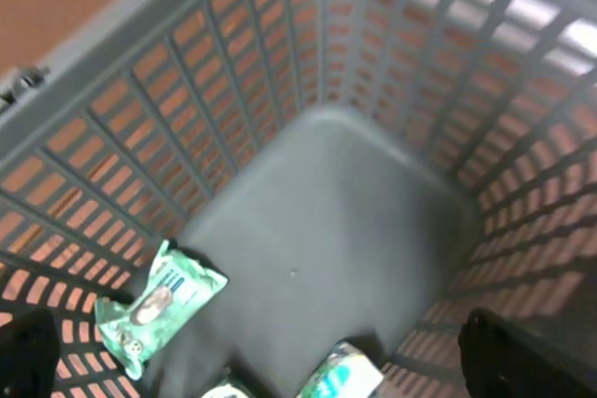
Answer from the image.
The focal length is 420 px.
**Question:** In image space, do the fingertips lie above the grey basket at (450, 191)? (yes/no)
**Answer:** No

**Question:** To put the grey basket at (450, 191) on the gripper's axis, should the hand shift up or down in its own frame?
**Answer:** Down

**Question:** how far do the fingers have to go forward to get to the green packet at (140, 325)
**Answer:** Roughly 0.217 meters

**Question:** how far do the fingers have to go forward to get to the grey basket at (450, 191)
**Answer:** Roughly 0.302 meters

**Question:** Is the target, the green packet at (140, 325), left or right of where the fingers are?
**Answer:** Left

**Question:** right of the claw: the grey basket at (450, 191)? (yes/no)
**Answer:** Yes

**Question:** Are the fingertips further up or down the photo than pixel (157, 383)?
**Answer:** Up

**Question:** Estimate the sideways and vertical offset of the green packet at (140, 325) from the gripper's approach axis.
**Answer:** 0.106 meters to the left; 0.212 meters down

